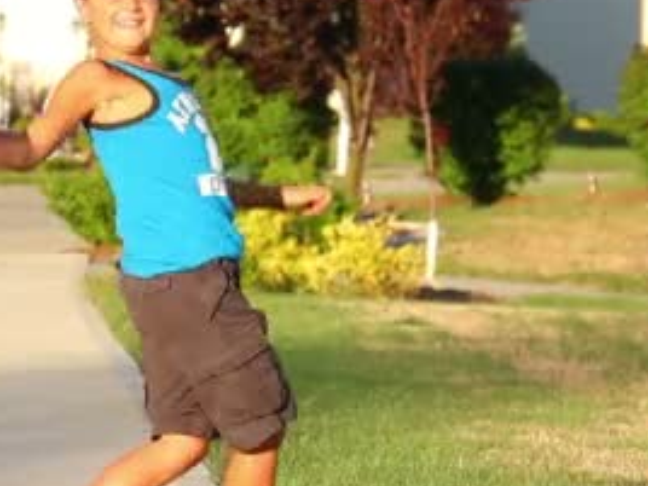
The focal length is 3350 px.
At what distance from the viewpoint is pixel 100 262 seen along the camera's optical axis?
2716 centimetres

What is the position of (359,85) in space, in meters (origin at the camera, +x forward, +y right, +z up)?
(32.29, 0.34, 1.52)

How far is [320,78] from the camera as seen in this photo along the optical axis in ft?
107

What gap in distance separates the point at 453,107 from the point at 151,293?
28.2 metres

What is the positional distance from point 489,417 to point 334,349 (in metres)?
3.84

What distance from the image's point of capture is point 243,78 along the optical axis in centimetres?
3460

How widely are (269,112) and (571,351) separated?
54.6 feet

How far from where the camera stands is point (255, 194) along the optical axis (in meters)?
9.24

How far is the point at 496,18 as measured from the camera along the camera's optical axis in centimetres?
2992

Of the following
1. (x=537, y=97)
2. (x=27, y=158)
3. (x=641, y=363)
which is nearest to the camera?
(x=27, y=158)

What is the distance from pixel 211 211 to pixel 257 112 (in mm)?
26453

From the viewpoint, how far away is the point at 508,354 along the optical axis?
715 inches

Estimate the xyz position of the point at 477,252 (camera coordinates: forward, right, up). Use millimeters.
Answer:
(31872, 1461, -92)

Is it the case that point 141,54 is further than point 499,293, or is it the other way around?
point 499,293

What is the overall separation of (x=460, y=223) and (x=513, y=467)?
2190cm

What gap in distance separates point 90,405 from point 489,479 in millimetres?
3011

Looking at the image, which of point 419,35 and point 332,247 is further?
point 419,35

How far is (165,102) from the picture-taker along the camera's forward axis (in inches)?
338

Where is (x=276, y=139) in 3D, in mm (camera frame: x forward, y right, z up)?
(34785, -490, 1080)

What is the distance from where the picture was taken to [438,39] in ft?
95.8

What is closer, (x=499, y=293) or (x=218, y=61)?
(x=499, y=293)

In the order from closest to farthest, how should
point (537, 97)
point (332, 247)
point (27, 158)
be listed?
point (27, 158)
point (332, 247)
point (537, 97)

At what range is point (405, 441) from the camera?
13.0 metres
